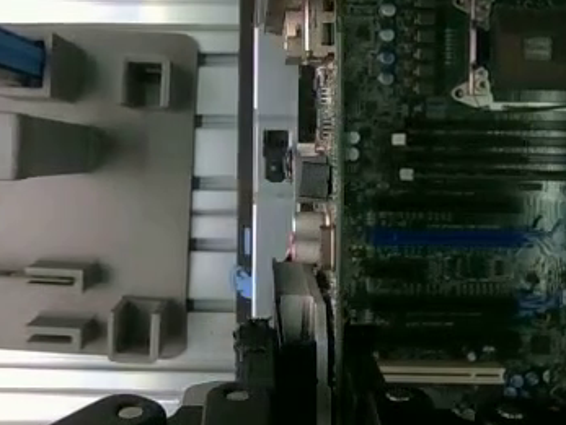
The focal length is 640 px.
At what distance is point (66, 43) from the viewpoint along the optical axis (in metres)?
0.378

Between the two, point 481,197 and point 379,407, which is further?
point 481,197

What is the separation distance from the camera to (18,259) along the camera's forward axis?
1.347 feet

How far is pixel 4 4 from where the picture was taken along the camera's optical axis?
403 millimetres

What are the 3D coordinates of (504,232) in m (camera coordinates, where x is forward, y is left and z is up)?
(0.394, -0.135, -0.011)

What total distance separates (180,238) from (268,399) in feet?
0.997

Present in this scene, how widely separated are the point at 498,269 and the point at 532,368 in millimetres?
65

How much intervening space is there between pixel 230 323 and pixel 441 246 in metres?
0.140

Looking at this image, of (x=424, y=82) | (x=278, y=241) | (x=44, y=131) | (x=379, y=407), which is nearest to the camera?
(x=379, y=407)

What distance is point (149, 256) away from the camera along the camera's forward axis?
411 millimetres

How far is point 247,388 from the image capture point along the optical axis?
0.119 metres

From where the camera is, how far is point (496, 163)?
38.9cm

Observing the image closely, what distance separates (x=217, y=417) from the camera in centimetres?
10.5

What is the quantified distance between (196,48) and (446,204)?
7.20 inches

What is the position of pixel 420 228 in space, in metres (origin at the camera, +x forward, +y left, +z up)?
(0.394, -0.083, -0.009)

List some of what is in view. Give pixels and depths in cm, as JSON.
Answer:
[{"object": "gpu", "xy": [300, 391], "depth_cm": 13.8}, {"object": "motherboard", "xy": [517, 186], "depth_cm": 39.1}]

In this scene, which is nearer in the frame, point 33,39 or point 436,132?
point 33,39

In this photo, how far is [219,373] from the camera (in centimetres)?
42.0
